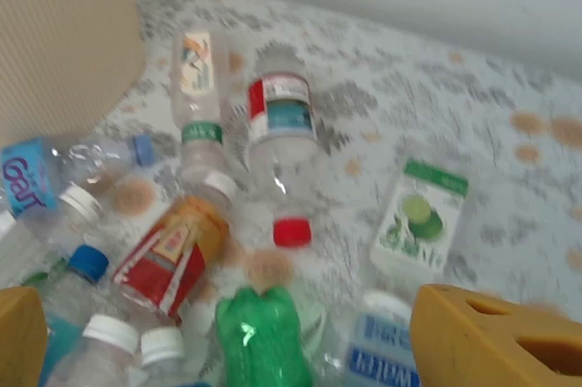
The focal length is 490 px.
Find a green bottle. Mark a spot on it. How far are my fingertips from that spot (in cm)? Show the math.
Where the fingertips would meet: pixel (228, 310), depth ≈ 9.4 cm
Green bottle: pixel (268, 375), depth ≈ 31.5 cm
Forward = object depth - fingertip depth = 31.5 - 9.4 = 22.1 cm
Right of the fingertips ≈ 2.8 cm
Down from the fingertips ≈ 12.4 cm
Distance = √(forward² + right² + down²) = √(22.1² + 2.8² + 12.4²) = 25.5 cm
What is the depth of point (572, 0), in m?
0.506
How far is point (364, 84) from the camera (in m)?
0.529
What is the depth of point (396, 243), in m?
0.374
